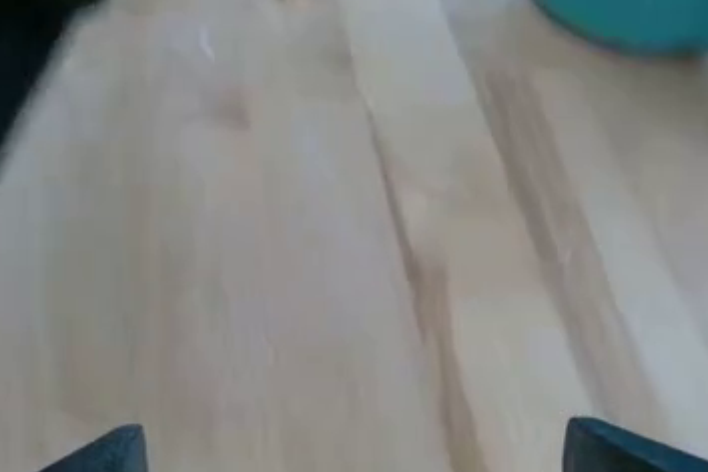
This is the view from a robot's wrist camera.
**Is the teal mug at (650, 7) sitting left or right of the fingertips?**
right

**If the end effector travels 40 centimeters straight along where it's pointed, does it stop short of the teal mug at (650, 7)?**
no

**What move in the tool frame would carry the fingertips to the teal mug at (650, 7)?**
right 13.5 centimeters, then up 8.9 centimeters, then forward 19.3 centimeters

